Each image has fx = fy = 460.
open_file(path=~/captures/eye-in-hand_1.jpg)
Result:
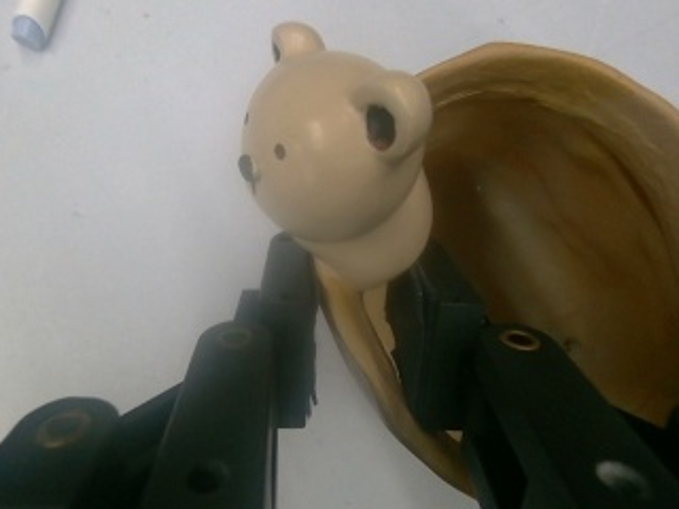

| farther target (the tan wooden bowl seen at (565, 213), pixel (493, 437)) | The tan wooden bowl seen at (565, 213) |
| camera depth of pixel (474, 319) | 7.9cm |
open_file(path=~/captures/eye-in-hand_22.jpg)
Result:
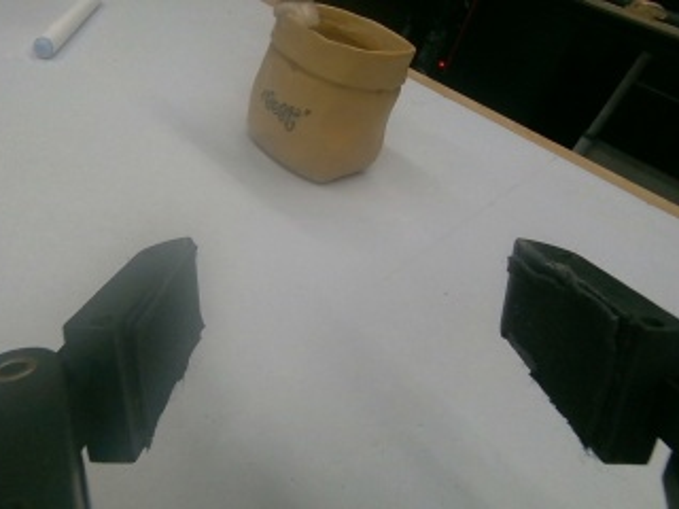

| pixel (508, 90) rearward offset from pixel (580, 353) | 158.0cm |
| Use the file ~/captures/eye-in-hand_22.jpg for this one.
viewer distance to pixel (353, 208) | 25.6cm |
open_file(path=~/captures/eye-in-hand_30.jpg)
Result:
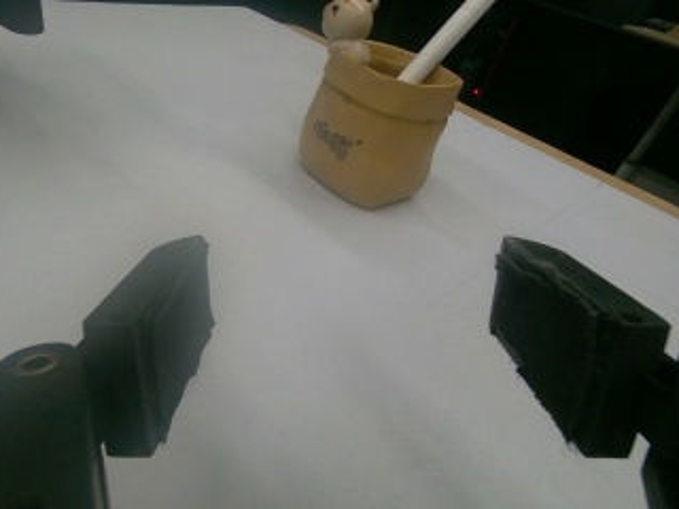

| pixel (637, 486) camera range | 17.0cm |
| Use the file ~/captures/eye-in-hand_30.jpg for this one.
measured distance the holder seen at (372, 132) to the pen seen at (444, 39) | 6.3cm |
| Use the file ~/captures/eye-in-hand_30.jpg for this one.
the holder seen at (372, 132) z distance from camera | 25.0cm |
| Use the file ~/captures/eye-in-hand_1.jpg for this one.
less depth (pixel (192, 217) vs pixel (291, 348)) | Pixel (291, 348) |
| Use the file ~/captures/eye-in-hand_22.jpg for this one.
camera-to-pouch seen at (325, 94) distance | 23.4cm |
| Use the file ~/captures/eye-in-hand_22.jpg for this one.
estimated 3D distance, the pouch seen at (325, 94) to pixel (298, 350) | 13.3cm |
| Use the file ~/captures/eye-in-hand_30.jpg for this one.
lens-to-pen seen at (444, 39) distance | 25.0cm |
